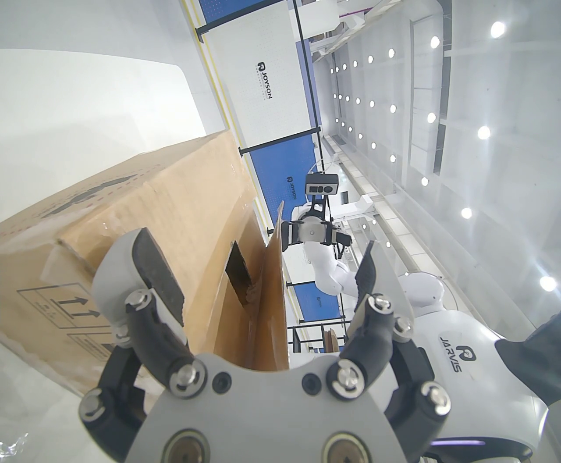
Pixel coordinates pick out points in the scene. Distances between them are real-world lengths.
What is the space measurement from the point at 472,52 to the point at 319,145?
3.15 meters

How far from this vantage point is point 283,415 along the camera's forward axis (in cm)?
5.2

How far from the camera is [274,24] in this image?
7.101 feet

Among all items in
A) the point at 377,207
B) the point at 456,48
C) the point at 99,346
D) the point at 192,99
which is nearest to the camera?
the point at 99,346

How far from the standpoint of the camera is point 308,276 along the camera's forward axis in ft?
12.96

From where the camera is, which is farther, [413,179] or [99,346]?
[413,179]

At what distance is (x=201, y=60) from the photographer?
2313 millimetres

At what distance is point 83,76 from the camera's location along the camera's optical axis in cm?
26.0

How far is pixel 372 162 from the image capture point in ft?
20.57

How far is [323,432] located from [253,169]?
3290 millimetres

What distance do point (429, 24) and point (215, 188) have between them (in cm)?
598.0

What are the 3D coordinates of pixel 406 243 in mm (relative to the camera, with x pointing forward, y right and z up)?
(5207, 3504, -220)

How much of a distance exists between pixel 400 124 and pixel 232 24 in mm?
4532

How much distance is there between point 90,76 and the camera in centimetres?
27.0

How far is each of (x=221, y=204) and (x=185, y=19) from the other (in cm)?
295.9

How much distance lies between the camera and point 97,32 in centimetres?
95.9

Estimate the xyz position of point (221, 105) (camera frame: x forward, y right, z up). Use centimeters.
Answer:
(267.1, -59.8, 168.9)

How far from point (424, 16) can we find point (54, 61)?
605.6 cm

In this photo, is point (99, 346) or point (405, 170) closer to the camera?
point (99, 346)

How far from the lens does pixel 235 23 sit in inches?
86.43

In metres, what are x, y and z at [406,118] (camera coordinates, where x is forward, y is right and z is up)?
(4.702, 3.218, 2.729)

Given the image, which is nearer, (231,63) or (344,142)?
(231,63)

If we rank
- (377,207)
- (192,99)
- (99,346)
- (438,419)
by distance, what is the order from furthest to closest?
1. (377,207)
2. (192,99)
3. (99,346)
4. (438,419)
